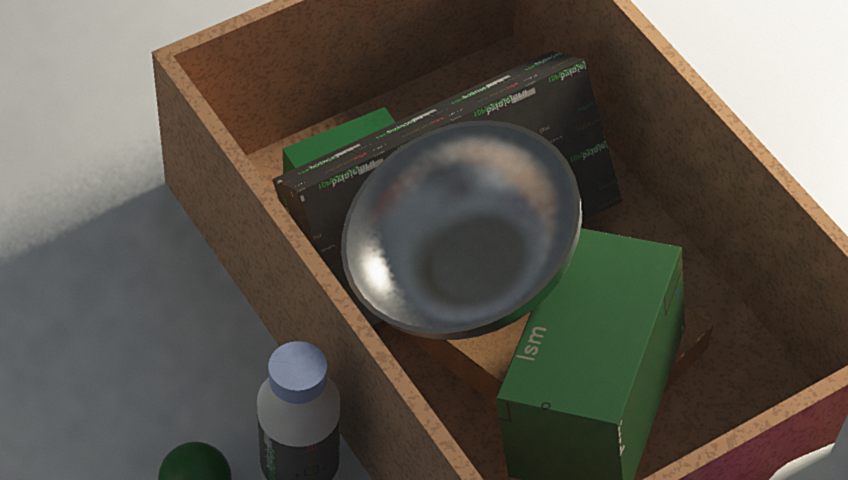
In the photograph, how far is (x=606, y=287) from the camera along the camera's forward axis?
3.580 ft

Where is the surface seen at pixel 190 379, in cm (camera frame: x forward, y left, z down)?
(117.3, 13.4, 8.0)

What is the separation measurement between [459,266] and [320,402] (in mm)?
121

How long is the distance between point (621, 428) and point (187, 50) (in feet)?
1.097

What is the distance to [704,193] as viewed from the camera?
1.201m

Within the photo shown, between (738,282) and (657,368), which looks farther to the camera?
(738,282)

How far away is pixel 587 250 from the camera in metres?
1.110

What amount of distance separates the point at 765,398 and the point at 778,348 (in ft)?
0.120

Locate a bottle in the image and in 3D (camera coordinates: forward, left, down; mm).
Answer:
(299, 416), at (1059, 64, 91)

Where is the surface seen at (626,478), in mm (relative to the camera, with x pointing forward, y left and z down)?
(1077, -107, 126)

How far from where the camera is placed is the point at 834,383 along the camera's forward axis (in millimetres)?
1044

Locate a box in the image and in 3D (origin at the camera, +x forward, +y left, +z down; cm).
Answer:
(594, 362), at (106.0, -8.8, 6.3)

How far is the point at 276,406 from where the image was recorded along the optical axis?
1.060 metres

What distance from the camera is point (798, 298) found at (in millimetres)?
1157

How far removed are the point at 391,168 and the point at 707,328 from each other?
0.672 feet

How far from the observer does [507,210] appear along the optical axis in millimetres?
1137

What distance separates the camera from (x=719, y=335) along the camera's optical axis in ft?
3.940

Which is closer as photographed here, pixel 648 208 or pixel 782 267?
pixel 782 267
